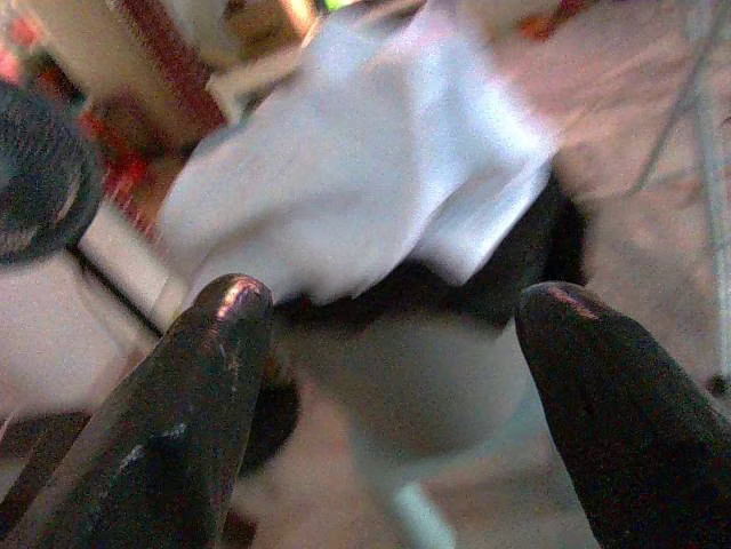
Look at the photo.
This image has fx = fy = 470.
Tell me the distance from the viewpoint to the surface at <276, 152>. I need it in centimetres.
around 26.8 centimetres
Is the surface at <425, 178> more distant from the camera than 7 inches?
yes
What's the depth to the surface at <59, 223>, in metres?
around 0.646 metres
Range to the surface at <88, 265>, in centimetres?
around 75.4 centimetres
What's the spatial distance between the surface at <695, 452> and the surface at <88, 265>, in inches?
around 33.9 inches
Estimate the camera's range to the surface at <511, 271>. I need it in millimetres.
around 282 millimetres
